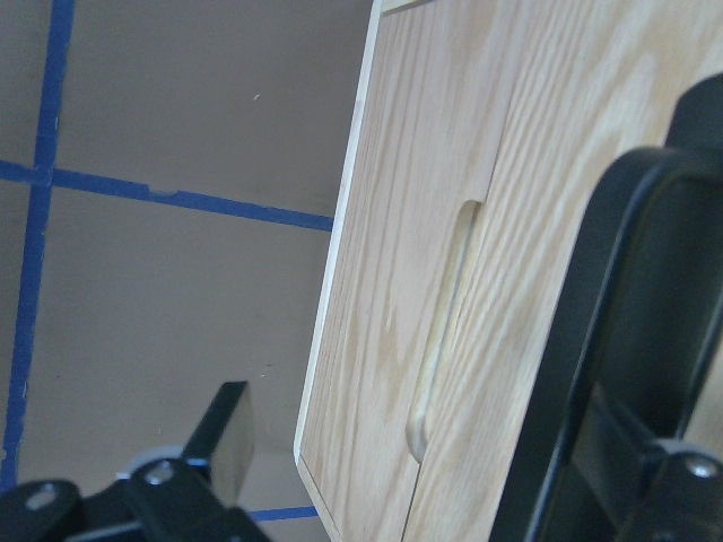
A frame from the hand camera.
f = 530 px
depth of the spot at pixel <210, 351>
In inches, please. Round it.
Around 14 inches
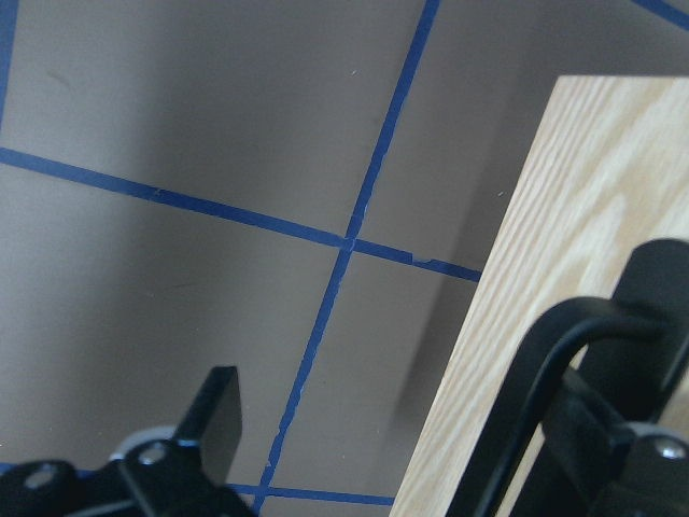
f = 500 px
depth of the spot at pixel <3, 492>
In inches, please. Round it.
Around 3 inches
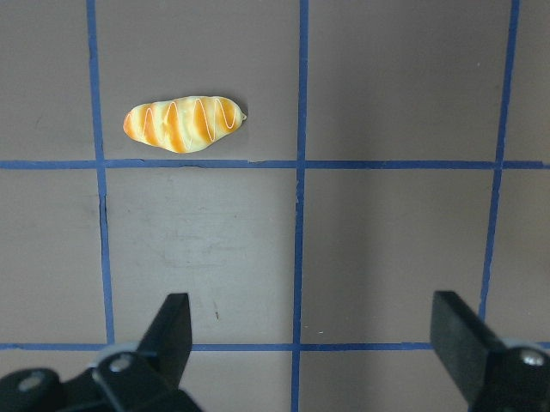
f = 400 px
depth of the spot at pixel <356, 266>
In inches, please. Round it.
Around 20 inches
